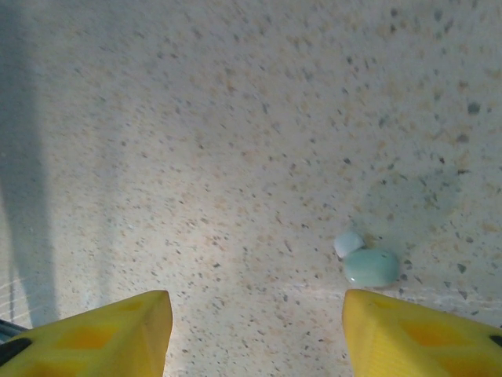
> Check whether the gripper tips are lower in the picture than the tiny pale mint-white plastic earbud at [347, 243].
Yes.
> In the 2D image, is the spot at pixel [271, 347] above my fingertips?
No.
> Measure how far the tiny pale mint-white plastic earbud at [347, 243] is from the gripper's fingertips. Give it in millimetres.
Approximately 55 mm.
